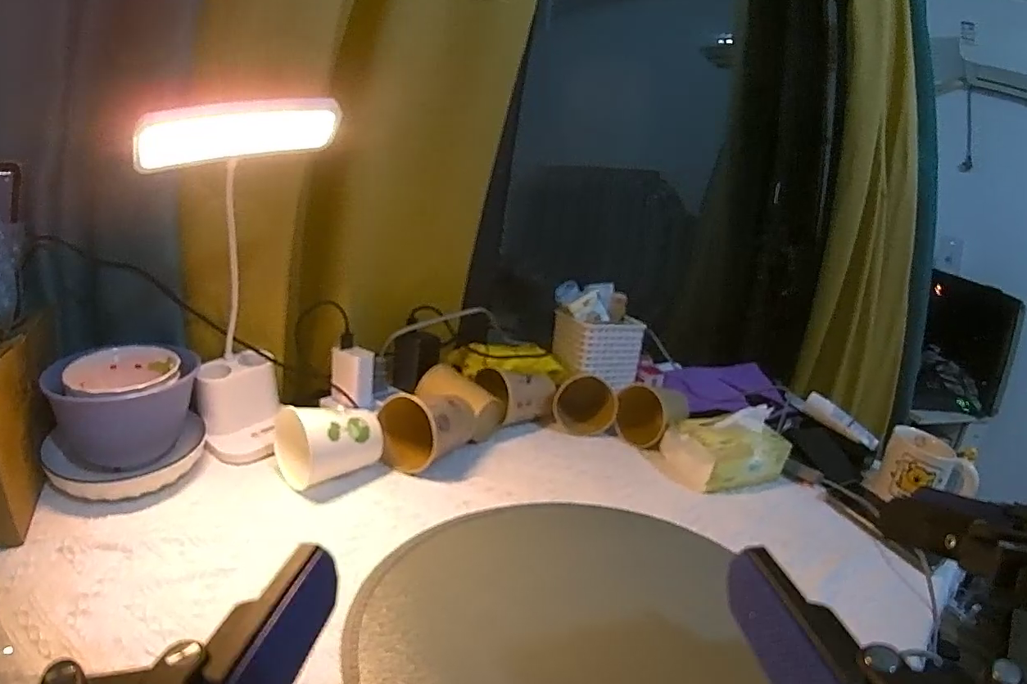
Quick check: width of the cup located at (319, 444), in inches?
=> About 2.3 inches
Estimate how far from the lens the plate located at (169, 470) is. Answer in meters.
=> About 0.337 meters
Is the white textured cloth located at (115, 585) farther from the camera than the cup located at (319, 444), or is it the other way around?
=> The cup
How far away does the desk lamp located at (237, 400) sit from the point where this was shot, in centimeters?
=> About 43.3 centimeters
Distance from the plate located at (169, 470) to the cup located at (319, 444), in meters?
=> About 0.138 meters
